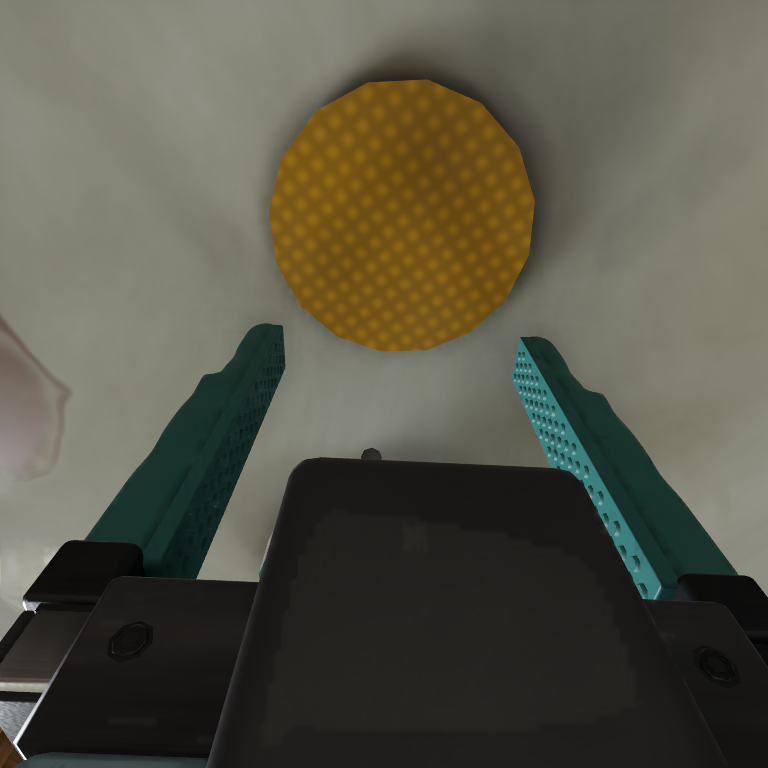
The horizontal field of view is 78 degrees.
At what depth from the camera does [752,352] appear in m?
0.19

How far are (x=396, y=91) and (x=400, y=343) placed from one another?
3.25 inches

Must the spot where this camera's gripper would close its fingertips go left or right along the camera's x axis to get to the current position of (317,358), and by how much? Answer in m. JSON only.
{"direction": "left", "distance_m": 0.033}

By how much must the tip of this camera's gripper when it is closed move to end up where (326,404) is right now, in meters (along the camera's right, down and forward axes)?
(-0.030, 0.020, 0.035)

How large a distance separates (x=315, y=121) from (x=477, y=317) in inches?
3.34

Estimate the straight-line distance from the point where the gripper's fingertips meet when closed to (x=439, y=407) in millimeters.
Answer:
45

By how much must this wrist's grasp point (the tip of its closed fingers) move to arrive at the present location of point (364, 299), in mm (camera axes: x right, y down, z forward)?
(-13, -20, 6)

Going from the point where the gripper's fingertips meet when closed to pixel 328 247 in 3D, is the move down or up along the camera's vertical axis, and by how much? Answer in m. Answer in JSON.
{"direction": "up", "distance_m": 0.036}

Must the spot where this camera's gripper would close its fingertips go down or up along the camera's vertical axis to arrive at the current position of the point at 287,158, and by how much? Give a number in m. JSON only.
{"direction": "up", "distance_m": 0.060}

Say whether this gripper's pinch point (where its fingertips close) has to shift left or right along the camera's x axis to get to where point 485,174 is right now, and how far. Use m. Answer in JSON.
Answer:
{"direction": "right", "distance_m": 0.027}

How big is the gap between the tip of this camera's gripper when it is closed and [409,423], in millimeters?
49

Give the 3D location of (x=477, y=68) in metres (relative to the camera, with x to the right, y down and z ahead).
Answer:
(0.028, -0.095, 0.143)

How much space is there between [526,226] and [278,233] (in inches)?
3.32

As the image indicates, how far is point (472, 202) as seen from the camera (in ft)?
0.52

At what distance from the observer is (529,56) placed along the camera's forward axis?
0.14 m

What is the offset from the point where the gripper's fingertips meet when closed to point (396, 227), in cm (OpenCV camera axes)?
(-0.1, -4.2, -0.6)

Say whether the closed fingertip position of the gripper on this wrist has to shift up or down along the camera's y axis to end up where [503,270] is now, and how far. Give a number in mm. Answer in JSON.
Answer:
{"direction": "up", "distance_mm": 29}

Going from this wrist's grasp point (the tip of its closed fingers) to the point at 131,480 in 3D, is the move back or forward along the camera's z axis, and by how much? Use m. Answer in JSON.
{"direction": "back", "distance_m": 0.076}

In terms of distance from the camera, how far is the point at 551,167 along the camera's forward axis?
0.16 meters

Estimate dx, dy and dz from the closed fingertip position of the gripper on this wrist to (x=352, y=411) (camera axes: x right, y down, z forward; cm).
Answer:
(-1.9, 2.3, 3.7)
